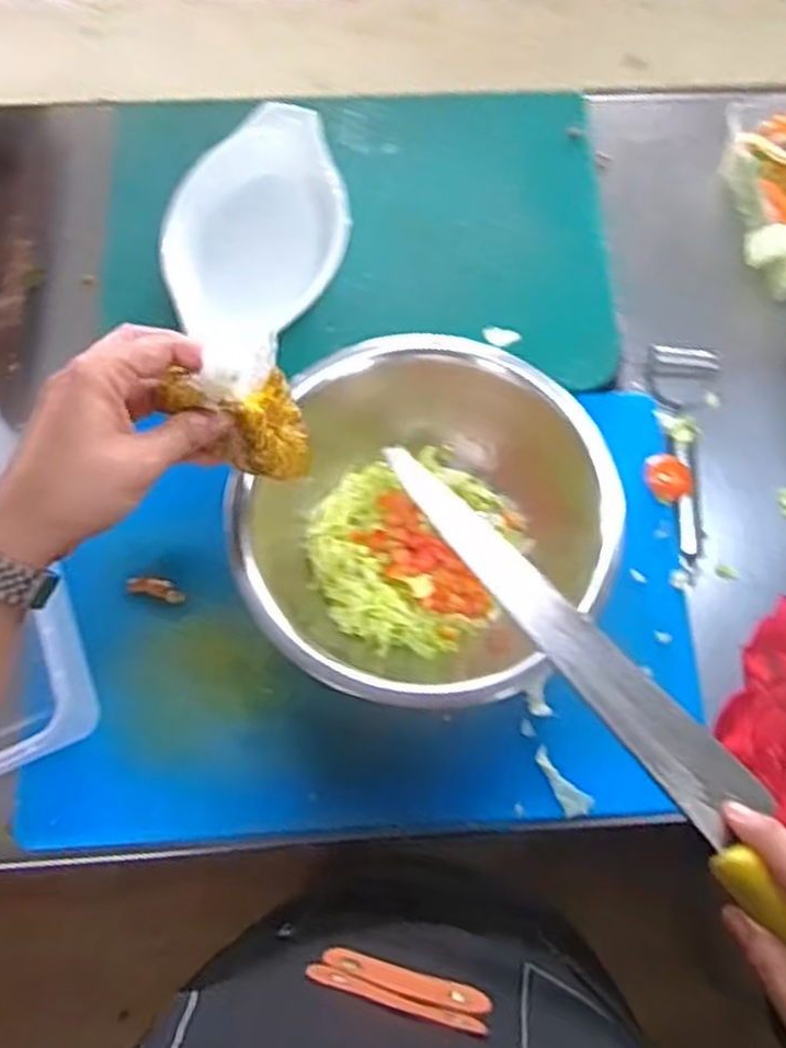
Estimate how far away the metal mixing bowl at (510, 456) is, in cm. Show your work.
Endpoints: (225, 519), (625, 519)
True size ~ 26.1 cm
Size in pixels = 625 - 225 = 400 px
Focal length ~ 870 px
Distance = focal length * true size / size in pixels = 870 * 26.1 / 400 = 56.8 cm
